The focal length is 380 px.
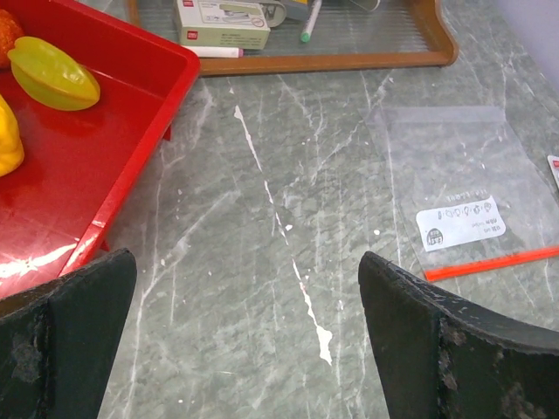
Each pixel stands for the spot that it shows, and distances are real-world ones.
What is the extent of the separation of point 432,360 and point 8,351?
90mm

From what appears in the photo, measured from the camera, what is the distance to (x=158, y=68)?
41.5 cm

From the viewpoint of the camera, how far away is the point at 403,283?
0.352ft

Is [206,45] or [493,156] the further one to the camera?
[493,156]

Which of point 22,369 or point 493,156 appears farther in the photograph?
point 493,156

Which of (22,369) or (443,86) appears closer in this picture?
(22,369)

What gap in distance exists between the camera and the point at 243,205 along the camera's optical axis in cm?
43.0

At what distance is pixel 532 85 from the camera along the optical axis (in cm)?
69.0

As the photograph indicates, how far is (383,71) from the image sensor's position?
59.5 centimetres

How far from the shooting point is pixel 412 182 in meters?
0.52

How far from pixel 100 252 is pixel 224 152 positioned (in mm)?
181

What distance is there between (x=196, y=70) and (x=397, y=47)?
0.39 m

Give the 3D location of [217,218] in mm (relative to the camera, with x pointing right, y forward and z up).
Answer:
(-70, 415, -10)

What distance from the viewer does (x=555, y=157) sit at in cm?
61.9

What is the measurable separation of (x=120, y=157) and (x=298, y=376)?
297 mm

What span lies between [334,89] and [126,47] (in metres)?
0.29

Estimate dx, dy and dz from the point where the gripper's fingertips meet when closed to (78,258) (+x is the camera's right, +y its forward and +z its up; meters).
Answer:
(-0.142, 0.133, -0.020)

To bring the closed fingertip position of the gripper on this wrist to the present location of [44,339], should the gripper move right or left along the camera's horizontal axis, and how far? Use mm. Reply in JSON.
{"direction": "left", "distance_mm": 41}

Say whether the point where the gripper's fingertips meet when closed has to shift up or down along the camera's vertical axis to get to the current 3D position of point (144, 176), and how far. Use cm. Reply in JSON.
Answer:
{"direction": "up", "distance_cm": 5.5}

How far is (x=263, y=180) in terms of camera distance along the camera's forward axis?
45.2 cm

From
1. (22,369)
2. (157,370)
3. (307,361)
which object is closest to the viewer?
(22,369)

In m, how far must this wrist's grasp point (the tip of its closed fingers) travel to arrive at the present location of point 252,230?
0.27

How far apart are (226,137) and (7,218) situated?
248 mm

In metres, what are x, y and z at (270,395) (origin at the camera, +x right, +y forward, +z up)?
(-0.009, 0.355, -0.177)

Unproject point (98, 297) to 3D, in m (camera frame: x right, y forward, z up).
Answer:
(-0.055, 0.111, -0.027)

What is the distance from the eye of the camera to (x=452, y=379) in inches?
3.06

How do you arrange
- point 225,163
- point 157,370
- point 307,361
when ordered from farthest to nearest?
point 225,163 > point 307,361 > point 157,370
